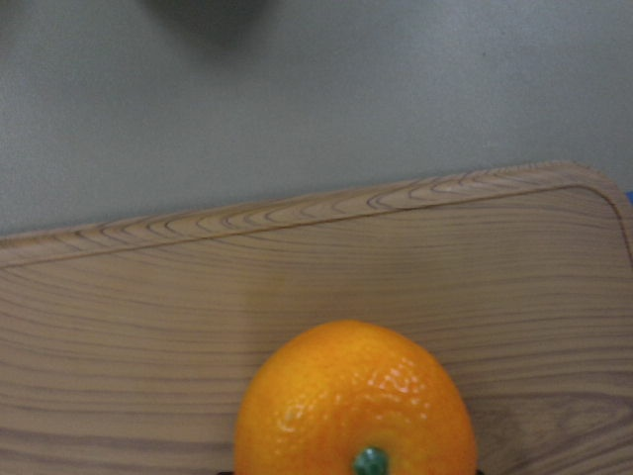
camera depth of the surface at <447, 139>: 21.0 centimeters
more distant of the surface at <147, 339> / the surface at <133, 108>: the surface at <133, 108>
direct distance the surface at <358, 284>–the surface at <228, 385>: 6.2 centimeters
